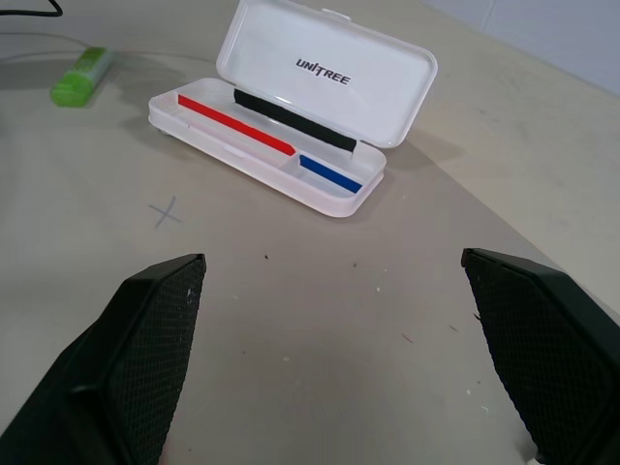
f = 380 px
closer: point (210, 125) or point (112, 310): Point (112, 310)
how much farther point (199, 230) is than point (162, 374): 19.5 cm
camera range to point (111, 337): 6.2 cm
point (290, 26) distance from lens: 32.4 cm
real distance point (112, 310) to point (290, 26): 31.9 cm
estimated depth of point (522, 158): 40.6 cm
